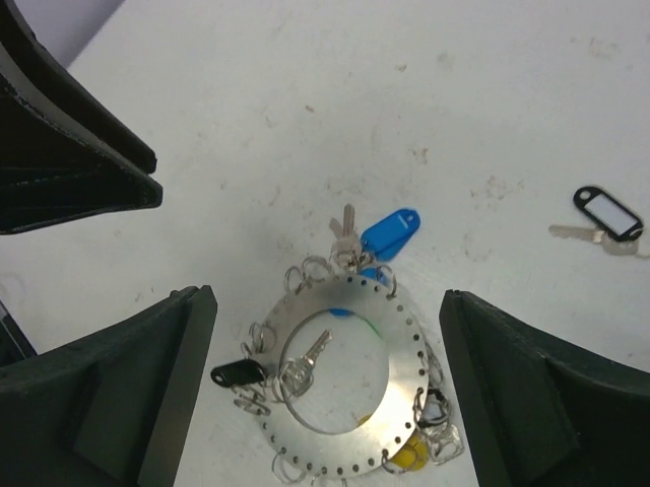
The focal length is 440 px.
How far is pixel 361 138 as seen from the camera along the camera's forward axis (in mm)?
386

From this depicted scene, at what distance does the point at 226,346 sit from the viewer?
358 millimetres

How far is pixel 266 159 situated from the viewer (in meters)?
0.417

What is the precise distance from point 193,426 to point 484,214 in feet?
0.902

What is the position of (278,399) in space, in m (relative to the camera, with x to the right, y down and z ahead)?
(-0.034, 0.115, 0.325)

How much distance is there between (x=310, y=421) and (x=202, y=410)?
0.300 feet

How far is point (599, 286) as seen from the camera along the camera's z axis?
27.6 centimetres

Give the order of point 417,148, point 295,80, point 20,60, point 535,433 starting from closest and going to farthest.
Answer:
point 535,433, point 20,60, point 417,148, point 295,80

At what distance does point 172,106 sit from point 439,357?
393mm

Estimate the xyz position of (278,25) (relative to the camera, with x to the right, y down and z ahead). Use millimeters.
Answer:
(-50, -239, 482)

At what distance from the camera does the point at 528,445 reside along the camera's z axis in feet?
0.281

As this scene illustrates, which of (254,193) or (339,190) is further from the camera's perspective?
(254,193)

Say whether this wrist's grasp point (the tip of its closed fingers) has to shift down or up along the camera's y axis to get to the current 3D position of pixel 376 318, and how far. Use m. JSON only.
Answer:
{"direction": "down", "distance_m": 0.035}

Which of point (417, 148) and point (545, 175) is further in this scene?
point (417, 148)

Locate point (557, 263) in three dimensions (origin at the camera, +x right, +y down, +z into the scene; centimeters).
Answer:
(15.6, 1.3, 29.1)

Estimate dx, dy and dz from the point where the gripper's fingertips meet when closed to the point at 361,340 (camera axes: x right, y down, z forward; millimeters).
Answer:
(26, 52, 171)

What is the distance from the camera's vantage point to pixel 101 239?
18.02 inches

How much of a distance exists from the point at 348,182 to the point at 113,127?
19.4cm

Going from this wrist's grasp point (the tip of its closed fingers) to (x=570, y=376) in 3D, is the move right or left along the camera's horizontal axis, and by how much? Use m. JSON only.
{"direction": "right", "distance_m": 0.041}

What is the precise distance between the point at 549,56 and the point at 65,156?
0.352 metres

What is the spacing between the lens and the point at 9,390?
0.062 m

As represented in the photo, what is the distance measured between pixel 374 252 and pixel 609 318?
16.0 cm

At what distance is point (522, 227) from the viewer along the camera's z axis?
1.009ft

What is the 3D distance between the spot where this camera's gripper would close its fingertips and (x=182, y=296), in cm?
4.7

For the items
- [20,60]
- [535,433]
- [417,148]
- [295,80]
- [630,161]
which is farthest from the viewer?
[295,80]

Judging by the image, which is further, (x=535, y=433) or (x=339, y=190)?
(x=339, y=190)

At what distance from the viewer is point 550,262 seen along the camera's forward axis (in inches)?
11.51
